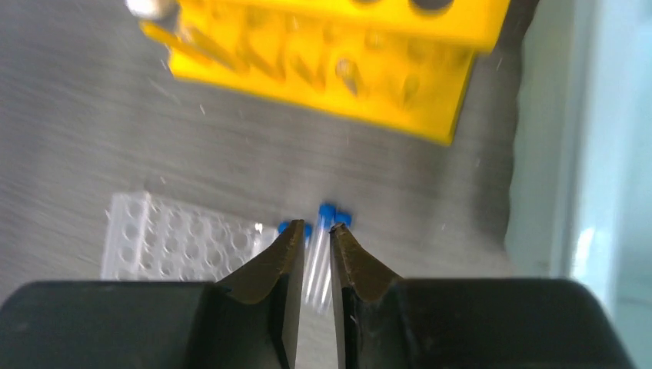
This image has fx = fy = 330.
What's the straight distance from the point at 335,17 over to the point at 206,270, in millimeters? 226 millimeters
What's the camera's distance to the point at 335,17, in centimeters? 17.0 centimeters
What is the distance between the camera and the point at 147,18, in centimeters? 29.3 centimeters
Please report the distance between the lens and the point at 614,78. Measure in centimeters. 9.7 centimeters
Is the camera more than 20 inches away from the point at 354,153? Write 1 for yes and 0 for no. 0
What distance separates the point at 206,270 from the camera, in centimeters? 28.9 centimeters
